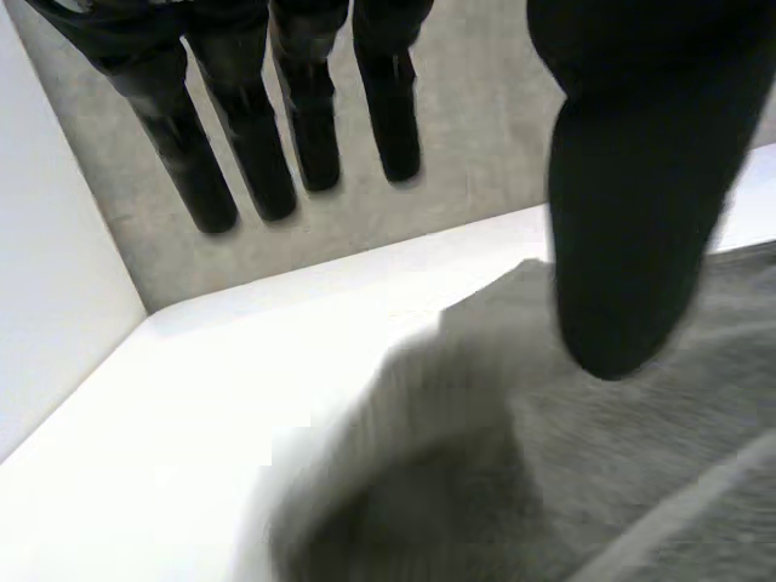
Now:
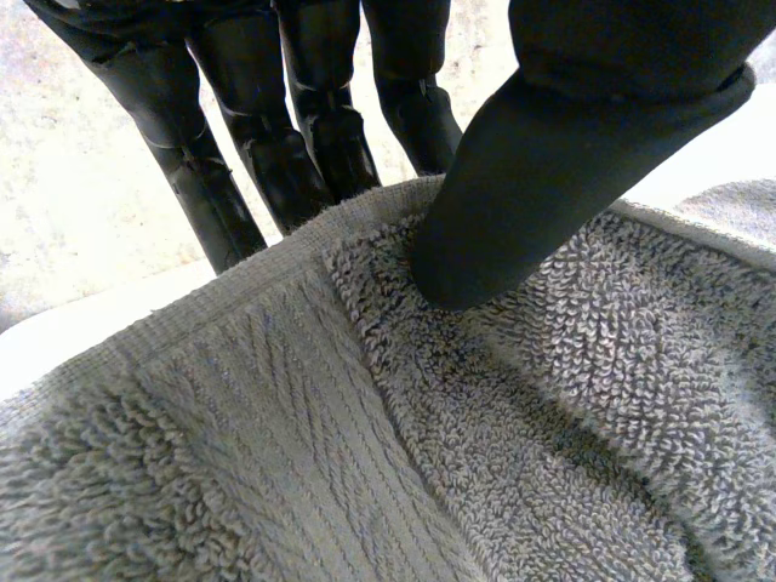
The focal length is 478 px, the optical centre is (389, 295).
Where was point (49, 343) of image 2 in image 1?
[181, 326]
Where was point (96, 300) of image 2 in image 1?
[222, 294]
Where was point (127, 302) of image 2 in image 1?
[245, 298]
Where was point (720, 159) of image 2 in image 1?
out of view
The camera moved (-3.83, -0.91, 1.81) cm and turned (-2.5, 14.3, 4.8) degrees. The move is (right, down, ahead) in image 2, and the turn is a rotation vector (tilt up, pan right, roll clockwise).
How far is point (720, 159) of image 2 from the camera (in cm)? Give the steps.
In image 1: out of view, so can't triangulate
Depth by eye ≈ 51.9 cm
